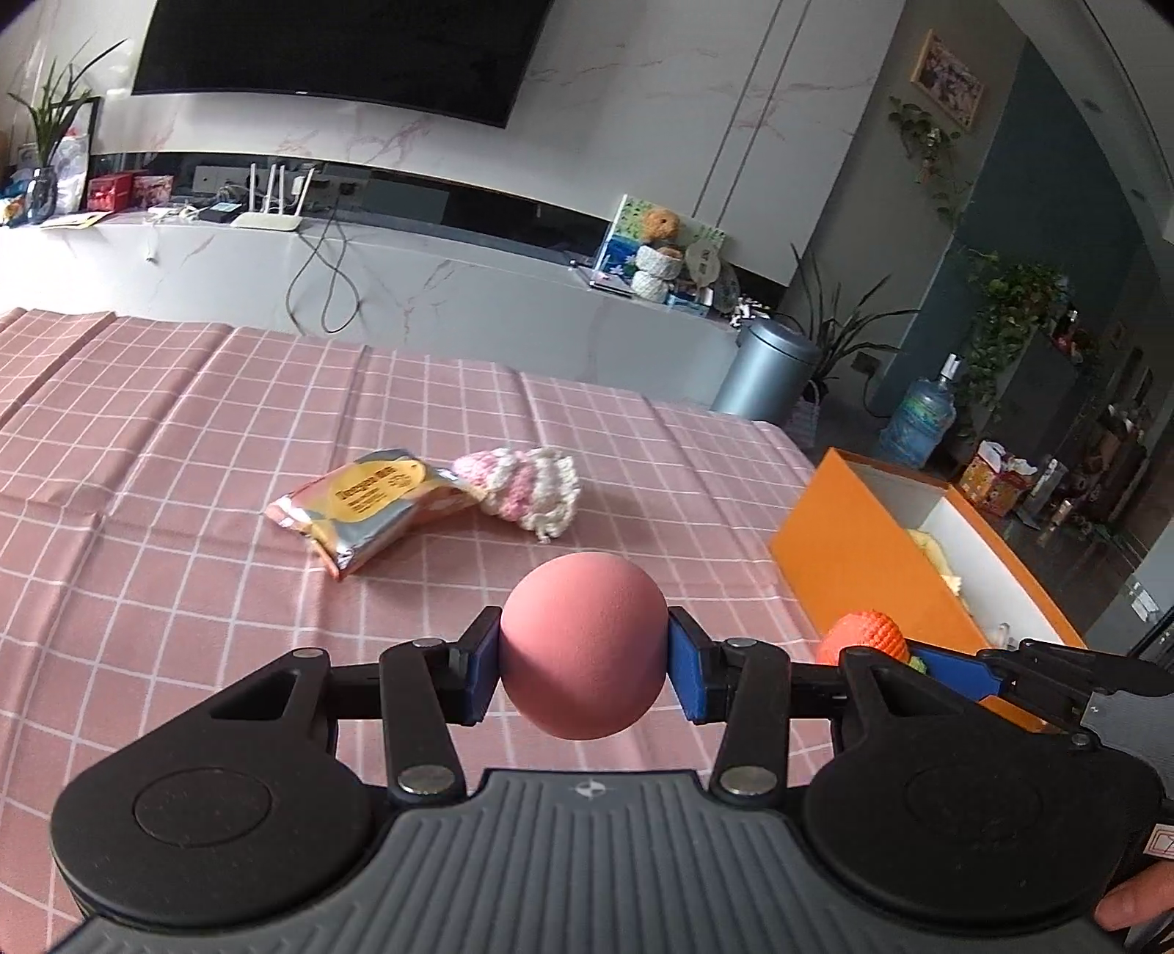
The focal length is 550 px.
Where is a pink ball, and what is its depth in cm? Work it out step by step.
Position in the image: (585, 624)
Endpoints: (500, 645), (667, 645)
Span in the image = 667 - 500 = 167 px
Physical span ≈ 3.9 cm
Depth = focal length · physical span / span in the image = 550 · 3.9 / 167 = 12.8 cm
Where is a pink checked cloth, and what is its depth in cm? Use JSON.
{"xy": [148, 584], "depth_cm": 24.1}
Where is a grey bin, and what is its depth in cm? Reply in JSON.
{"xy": [772, 369], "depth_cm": 155.6}
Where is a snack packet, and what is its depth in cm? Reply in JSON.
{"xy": [365, 505], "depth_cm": 32.2}
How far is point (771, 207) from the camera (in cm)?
168.1
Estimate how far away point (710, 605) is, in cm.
40.6
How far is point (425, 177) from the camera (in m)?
1.399
